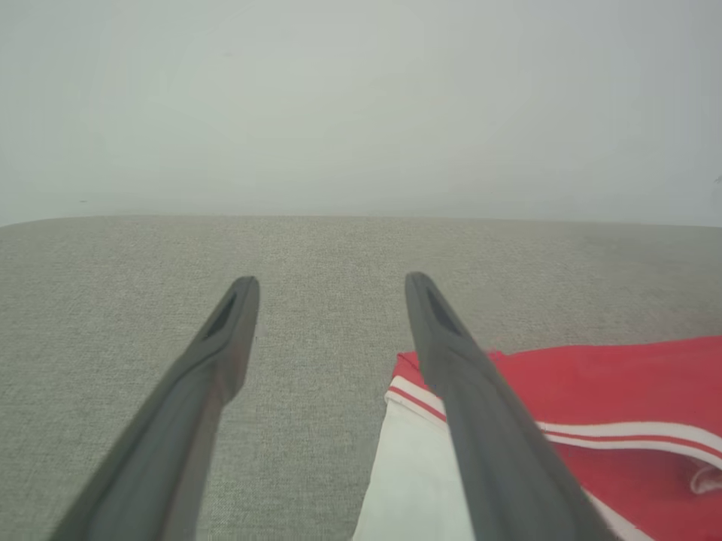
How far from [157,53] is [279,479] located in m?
0.537

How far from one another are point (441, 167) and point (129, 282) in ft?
1.555

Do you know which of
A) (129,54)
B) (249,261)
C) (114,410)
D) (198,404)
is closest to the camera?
(198,404)

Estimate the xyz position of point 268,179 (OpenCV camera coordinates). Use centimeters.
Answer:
(-15.0, -14.6, 58.2)

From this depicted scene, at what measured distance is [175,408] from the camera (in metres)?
0.063

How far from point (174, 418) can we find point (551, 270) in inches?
14.54

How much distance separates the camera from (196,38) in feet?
1.512

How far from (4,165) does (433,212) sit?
696mm

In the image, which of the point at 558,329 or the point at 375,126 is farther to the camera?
the point at 375,126

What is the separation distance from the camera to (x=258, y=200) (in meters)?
0.602

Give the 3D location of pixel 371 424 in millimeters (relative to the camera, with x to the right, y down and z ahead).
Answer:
(5, 89, 216)

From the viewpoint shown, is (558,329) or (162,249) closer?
(558,329)

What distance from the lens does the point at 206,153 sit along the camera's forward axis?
0.549 meters

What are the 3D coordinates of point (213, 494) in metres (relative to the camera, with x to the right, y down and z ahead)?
(-0.074, 0.112, 0.180)

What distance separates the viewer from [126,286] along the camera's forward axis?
0.984 ft

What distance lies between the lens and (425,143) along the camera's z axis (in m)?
0.571

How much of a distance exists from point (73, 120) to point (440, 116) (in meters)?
0.541

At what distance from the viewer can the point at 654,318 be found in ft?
1.012

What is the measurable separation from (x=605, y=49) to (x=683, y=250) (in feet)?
1.019

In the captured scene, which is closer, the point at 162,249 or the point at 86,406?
the point at 86,406

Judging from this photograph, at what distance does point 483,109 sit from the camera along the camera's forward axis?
0.548 m

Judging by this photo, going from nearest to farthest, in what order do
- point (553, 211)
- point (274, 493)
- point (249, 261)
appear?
point (274, 493) < point (249, 261) < point (553, 211)

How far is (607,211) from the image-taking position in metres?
0.675
